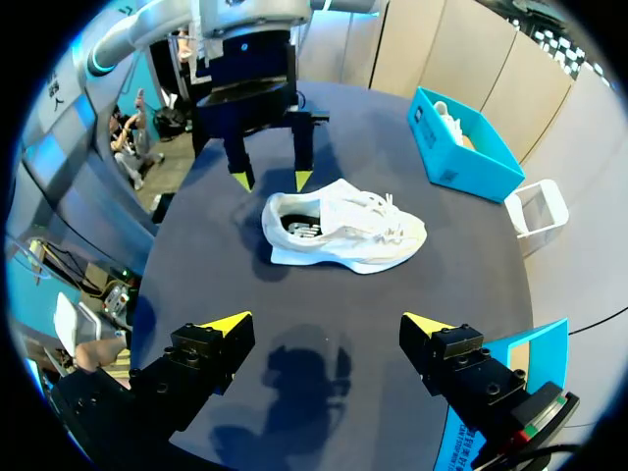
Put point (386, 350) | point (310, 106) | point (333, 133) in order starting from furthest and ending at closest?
point (310, 106)
point (333, 133)
point (386, 350)

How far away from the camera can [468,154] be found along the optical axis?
0.373 meters

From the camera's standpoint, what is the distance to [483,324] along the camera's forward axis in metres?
0.325

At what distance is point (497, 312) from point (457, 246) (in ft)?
0.629

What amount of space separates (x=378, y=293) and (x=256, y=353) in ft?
0.751

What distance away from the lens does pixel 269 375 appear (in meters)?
0.268

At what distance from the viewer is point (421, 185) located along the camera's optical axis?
47.4 cm

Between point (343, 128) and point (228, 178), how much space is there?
1.197 ft

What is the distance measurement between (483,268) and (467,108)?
0.616 meters

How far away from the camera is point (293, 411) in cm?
24.2

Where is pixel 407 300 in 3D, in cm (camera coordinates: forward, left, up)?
(34.2, -14.3, -10.7)

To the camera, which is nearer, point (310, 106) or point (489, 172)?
point (489, 172)

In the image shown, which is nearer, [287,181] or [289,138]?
[287,181]

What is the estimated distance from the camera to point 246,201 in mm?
408

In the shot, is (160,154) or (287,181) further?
(160,154)

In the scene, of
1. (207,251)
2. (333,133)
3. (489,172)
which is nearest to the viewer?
(207,251)

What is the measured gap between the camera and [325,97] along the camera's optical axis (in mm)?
656

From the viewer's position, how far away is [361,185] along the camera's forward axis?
451 millimetres

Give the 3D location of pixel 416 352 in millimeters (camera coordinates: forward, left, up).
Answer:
(93, -48, -60)

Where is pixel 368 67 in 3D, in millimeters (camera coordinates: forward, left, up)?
(1363, -368, 1588)

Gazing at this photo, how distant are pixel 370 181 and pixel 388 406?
1.532 ft

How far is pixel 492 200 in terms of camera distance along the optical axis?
490 millimetres

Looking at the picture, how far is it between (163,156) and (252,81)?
7.303ft
